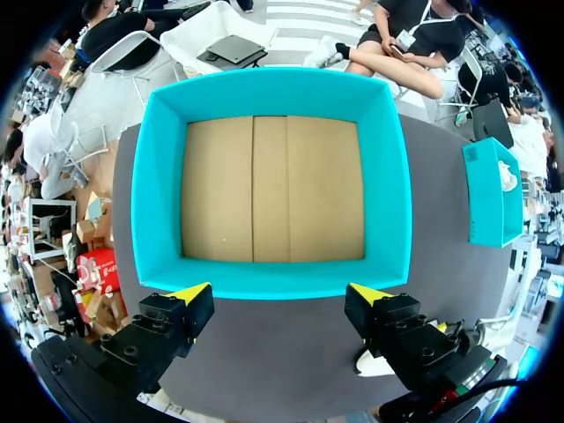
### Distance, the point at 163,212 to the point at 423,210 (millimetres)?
535

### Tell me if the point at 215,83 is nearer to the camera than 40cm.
Yes

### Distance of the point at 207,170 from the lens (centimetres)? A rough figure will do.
33

